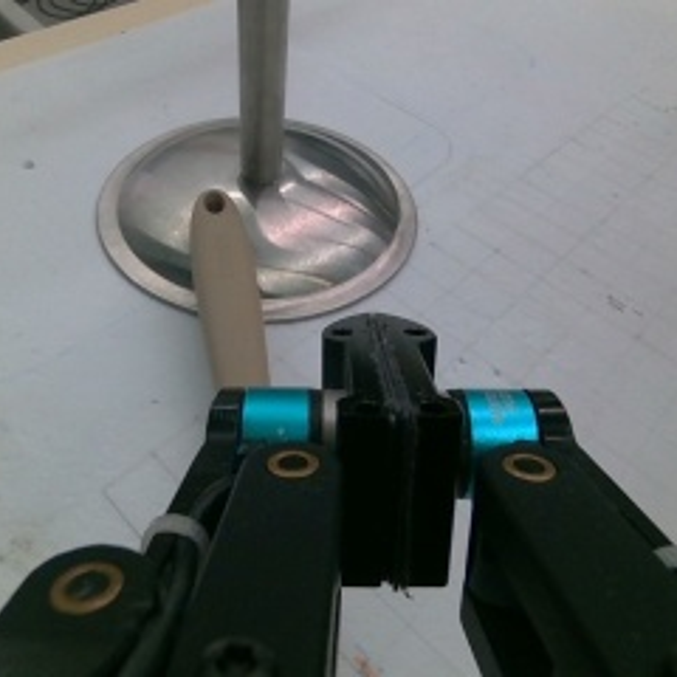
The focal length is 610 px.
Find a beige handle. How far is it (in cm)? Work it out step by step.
Position in the image: (218, 246)
Edges: (195, 293), (257, 285)
Apparent size = sqrt((257 - 195)^2 + (293 - 285)^2) = 63 px
Real size: about 2.2 cm
Depth = focal length * real size / apparent size = 610 * 2.2 / 63 = 21.3 cm
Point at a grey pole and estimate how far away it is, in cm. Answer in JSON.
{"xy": [269, 49], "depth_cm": 22.8}
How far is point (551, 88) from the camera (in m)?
0.395
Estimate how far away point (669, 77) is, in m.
0.419
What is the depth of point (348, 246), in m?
0.273
